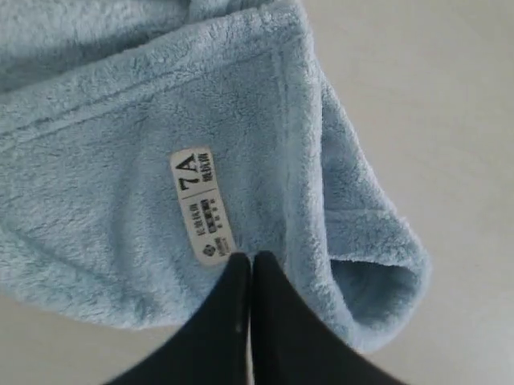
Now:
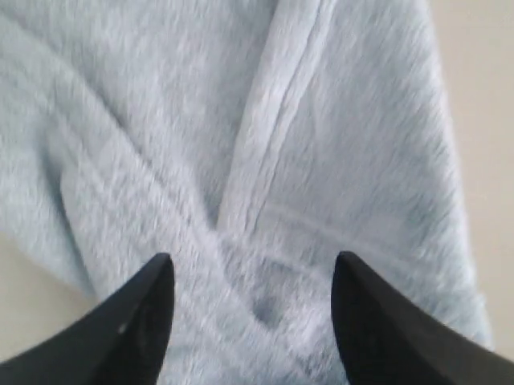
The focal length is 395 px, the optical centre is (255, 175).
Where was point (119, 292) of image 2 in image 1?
on the gripper
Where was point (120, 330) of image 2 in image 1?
on the gripper
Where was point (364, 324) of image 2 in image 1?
on the gripper
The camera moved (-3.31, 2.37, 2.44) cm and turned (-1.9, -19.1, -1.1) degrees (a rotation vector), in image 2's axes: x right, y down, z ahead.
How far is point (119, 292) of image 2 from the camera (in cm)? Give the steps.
Same point in image 1: it moves with the camera, so can't triangulate
Depth ≈ 9.1 cm
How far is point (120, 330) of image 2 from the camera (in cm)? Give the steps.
Same point in image 1: it moves with the camera, so can't triangulate
Depth ≈ 7.5 cm
